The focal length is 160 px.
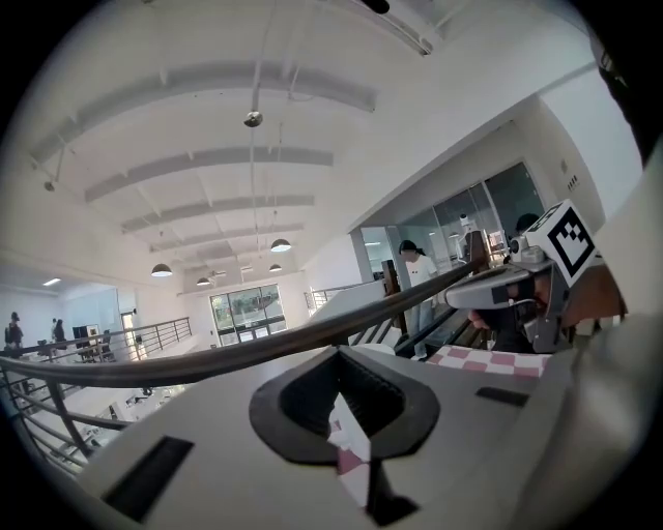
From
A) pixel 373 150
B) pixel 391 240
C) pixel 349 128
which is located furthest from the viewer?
pixel 391 240

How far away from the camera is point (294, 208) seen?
14.818 feet

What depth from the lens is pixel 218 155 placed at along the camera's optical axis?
2.17 m

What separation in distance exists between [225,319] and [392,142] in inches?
279.75

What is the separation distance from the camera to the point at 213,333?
494.7 cm

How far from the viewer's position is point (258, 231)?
5.05m

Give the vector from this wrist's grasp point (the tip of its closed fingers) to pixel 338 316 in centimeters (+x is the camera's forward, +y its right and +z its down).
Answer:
(39.1, 1.0, 10.8)

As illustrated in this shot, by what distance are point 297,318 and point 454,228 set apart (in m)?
6.00

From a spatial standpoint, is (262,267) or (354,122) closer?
(354,122)

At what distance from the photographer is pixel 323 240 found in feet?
14.70

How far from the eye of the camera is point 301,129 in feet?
7.32

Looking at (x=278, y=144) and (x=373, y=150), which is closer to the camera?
(x=373, y=150)

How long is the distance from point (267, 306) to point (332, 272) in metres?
3.06

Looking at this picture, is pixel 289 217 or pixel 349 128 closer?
pixel 349 128

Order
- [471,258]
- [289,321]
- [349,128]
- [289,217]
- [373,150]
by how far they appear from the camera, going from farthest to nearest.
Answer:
[289,321], [289,217], [349,128], [373,150], [471,258]

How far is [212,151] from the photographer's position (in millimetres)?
2037

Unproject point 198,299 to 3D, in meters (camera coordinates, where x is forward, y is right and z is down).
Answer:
(4.993, -5.311, 1.278)

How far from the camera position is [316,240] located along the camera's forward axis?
193.57 inches

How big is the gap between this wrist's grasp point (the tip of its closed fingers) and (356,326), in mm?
429

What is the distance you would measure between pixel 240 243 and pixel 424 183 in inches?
237.39

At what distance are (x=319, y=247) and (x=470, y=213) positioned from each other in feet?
13.50

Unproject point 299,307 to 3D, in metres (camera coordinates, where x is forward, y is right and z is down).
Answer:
(6.163, -1.339, 1.653)

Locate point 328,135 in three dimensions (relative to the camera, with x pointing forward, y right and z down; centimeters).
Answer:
(246.0, -7.6, -253.6)

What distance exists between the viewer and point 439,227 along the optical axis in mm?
3264

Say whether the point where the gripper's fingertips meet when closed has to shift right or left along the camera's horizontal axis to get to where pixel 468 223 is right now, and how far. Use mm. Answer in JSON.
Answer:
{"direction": "right", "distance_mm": 1275}

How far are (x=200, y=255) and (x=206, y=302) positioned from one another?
1.88m

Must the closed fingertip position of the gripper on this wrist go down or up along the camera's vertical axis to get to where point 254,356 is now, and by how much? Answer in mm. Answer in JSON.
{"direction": "down", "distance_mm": 189}
